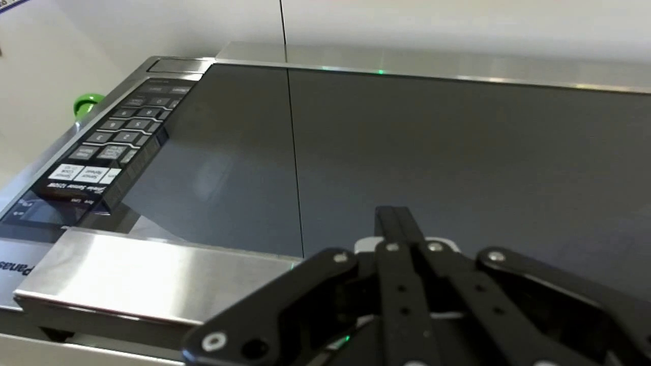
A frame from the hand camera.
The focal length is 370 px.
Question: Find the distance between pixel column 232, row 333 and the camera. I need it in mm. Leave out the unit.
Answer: 88

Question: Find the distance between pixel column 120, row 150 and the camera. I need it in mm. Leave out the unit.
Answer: 289

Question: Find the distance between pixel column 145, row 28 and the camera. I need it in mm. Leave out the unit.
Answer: 414

